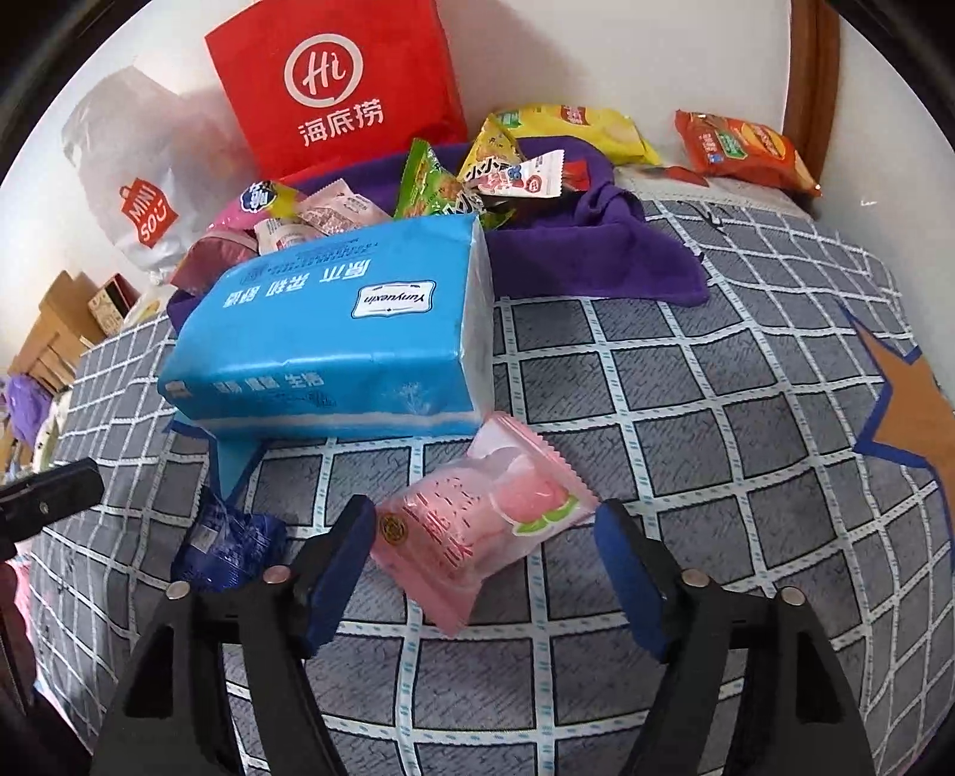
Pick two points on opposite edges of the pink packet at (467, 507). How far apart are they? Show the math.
Real span ≈ 4.0 cm
Edge pixels: (435, 471), (514, 560)
Span in the image = √((514 − 435)² + (560 − 471)²) = 119 px
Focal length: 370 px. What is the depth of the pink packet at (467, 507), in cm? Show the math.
Depth = focal length × real span ÷ span in the image = 370 × 4.0 ÷ 119 = 12.4 cm
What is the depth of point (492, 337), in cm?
16.5
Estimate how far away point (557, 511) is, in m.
0.116
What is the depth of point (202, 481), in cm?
15.4
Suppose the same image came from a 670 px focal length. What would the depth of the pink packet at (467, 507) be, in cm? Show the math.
Depth = focal length × real span ÷ span in the image = 670 × 4.0 ÷ 119 = 22.5 cm
